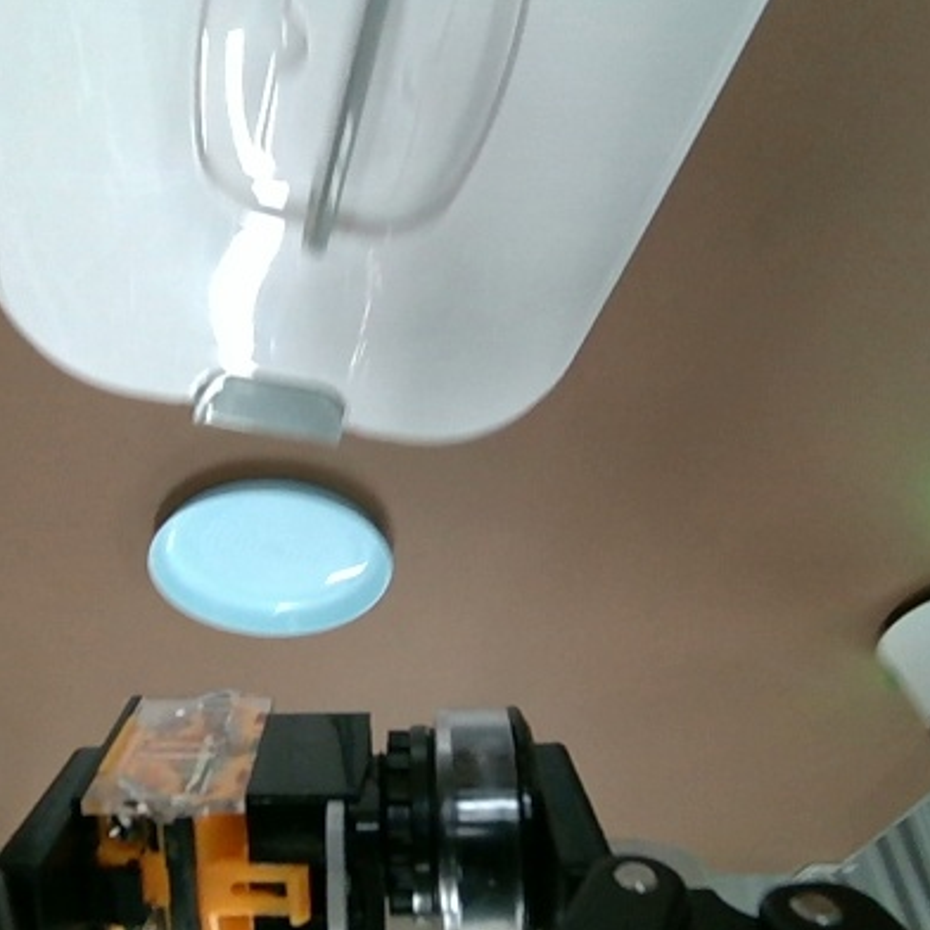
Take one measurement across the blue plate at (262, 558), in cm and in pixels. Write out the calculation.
Physical size ≈ 18.8 cm
Edges: (150, 558), (390, 558)
Apparent size = 390 - 150 = 240 px
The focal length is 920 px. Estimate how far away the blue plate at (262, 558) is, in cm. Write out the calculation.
Depth = focal length * physical size / apparent size = 920 * 18.8 / 240 = 72.1 cm
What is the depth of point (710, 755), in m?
1.026
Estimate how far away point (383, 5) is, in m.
0.278
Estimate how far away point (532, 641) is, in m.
0.841
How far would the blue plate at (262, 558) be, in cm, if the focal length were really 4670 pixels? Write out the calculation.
Depth = focal length * physical size / apparent size = 4670 * 18.8 / 240 = 365.8 cm
